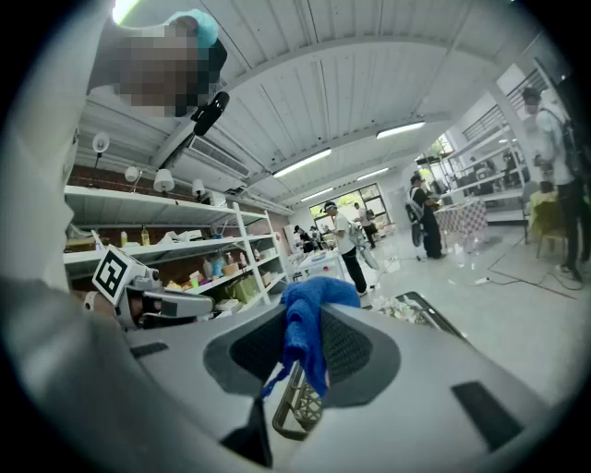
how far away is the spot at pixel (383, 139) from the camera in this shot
Approx. 289 cm
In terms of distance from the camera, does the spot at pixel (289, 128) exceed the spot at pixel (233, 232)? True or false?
False
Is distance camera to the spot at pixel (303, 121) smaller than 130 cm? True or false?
False
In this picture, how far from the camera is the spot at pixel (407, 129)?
Approx. 205 cm
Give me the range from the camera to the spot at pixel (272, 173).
Approx. 250 cm
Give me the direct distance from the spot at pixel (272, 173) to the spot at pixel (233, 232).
Approx. 142 cm
